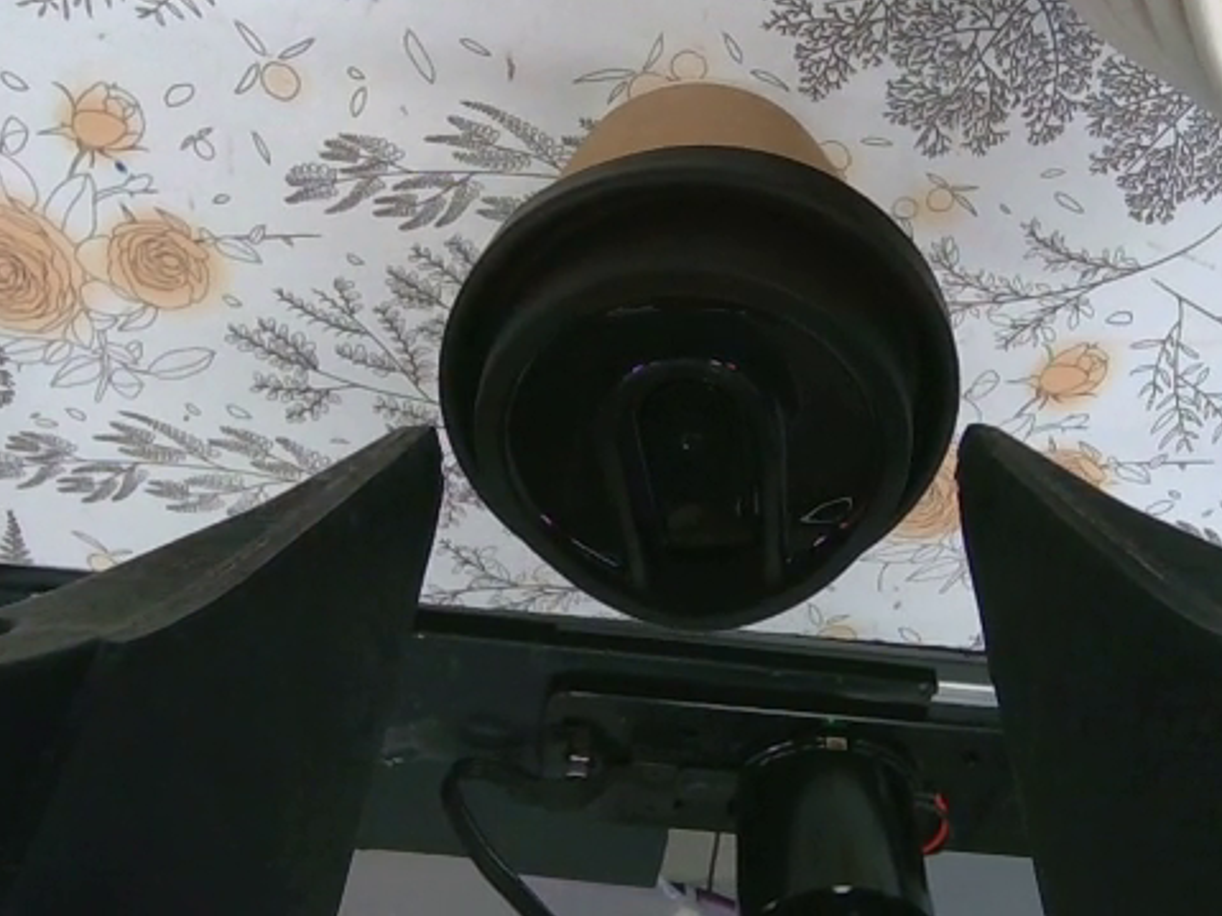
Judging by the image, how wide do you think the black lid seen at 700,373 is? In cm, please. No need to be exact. The black lid seen at 700,373: about 8 centimeters.
